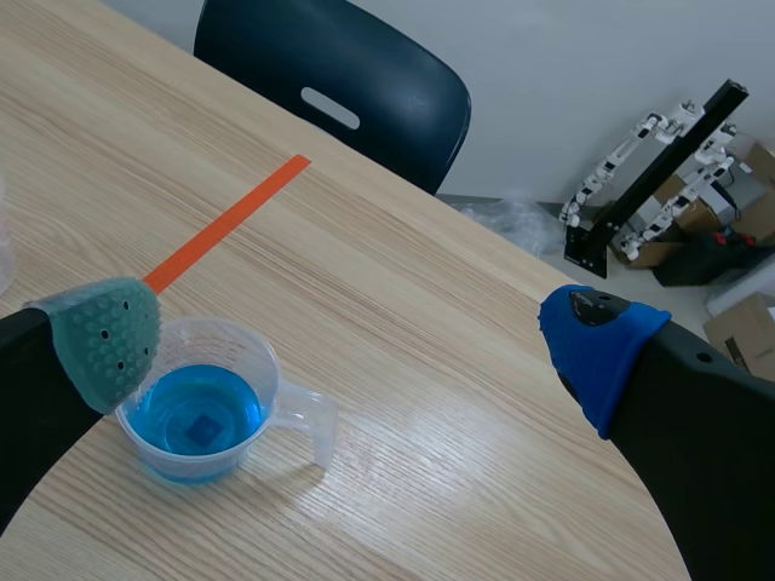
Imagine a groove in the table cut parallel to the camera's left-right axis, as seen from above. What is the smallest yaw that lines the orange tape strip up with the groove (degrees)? 64 deg
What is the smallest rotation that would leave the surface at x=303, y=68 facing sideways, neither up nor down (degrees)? 12 deg
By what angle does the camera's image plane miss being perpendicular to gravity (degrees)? 42 deg
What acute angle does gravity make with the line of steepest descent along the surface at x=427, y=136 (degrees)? 24 deg
